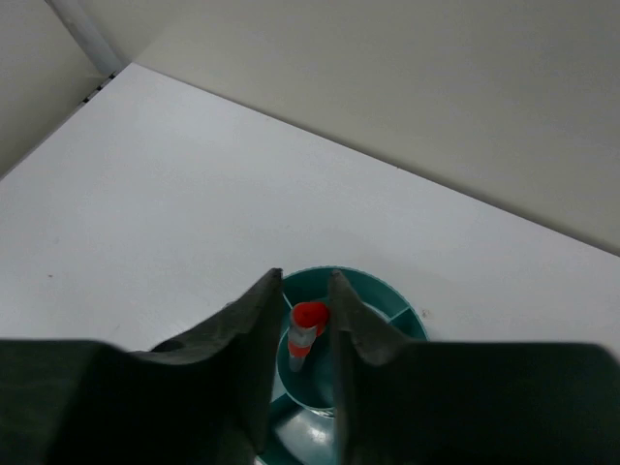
is the spot at (41, 164) further away than 10 inches from cam
[1] Yes
[2] No
Answer: 1
How far is the spot at (604, 377) from me, looking through this camera?
[1] 1.3 inches
[2] 2.2 inches
[3] 0.7 inches
[4] 3.8 inches
Answer: 1
Is the spot at (500, 410) in front of the spot at (469, 242), as seen from the camera?
[1] Yes
[2] No
Answer: 1
Is distance camera to the spot at (558, 245) smaller than 6 inches?
[1] No
[2] Yes
Answer: 1
Of the two, the spot at (309, 450) and the spot at (214, 207), which is closest to the camera?
[1] the spot at (309, 450)
[2] the spot at (214, 207)
Answer: 1
Distance from the spot at (500, 410) to the spot at (214, 207)?
[1] 17.7 inches
[2] 35.1 inches
Answer: 1
Determine the distance from the spot at (469, 242) to the spot at (604, 377).
[1] 15.2 inches
[2] 25.3 inches
Answer: 1
